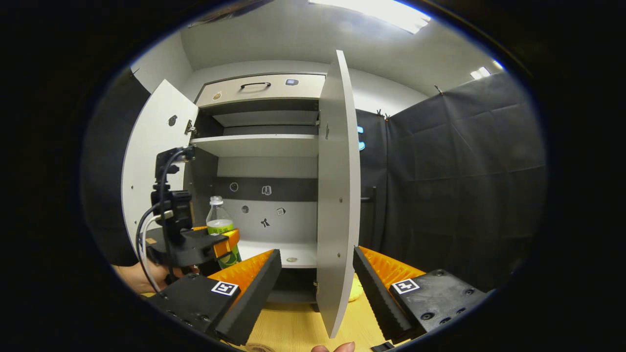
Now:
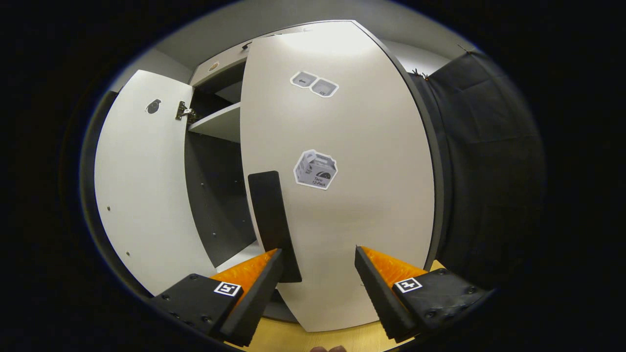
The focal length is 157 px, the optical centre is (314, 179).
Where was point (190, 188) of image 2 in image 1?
[184, 185]
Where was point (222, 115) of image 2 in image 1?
[217, 141]
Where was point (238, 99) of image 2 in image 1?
[226, 123]
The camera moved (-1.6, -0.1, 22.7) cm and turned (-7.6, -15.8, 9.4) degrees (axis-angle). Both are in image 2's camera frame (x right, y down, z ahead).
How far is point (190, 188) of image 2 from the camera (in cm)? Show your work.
Same point in image 1: (184, 185)
Lens distortion: too large to triangulate
Depth ≈ 30.8 cm
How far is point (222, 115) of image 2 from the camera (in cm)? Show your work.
Same point in image 1: (217, 141)
Lens distortion: too large to triangulate
Depth ≈ 29.6 cm
